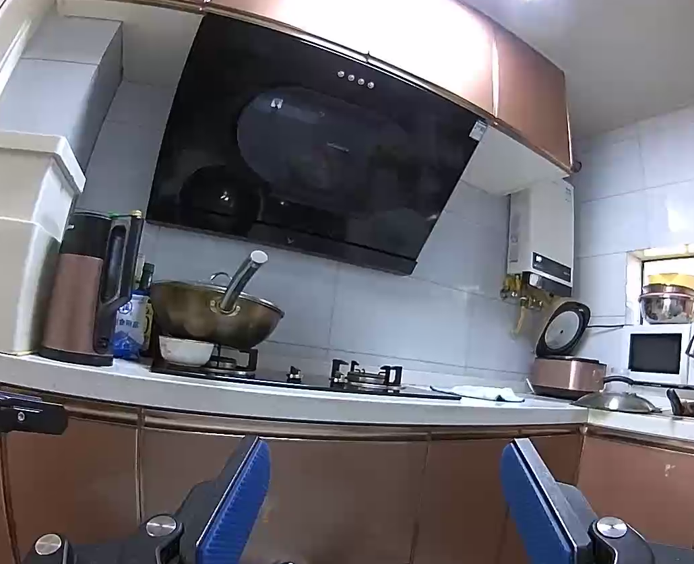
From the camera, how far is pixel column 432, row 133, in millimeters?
In camera coordinates, pixel column 432, row 133 has a depth of 1150 millimeters.
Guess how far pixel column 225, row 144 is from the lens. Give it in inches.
In this image, the depth of pixel column 225, row 144 is roughly 39.8 inches.
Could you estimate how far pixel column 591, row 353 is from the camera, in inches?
Seen from the camera, pixel column 591, row 353 lies at a depth of 63.4 inches.
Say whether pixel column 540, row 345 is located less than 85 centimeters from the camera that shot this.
Nope
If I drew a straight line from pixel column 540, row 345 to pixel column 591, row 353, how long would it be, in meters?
A straight line from pixel column 540, row 345 to pixel column 591, row 353 would be 0.282 meters long.
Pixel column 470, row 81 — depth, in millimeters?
From the lens, pixel column 470, row 81 is about 1174 millimeters away.
